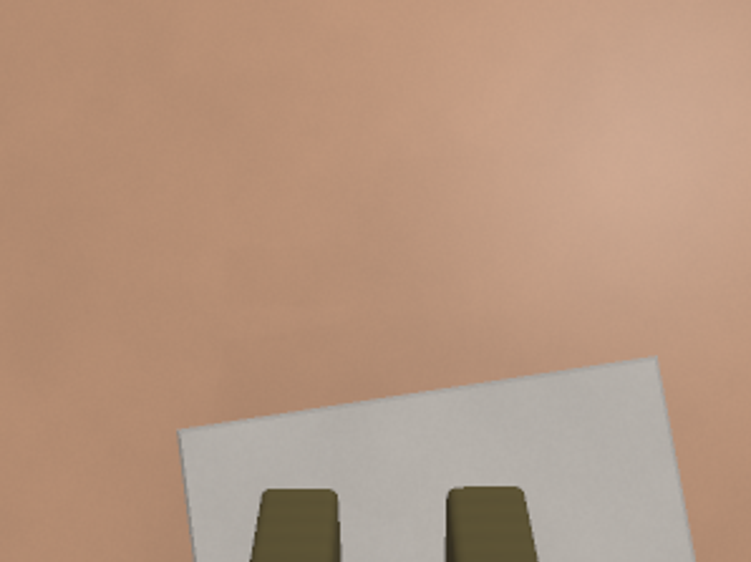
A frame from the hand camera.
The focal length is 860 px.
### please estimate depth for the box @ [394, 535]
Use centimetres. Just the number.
14.8

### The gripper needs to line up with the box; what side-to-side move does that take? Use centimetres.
right: 0.1

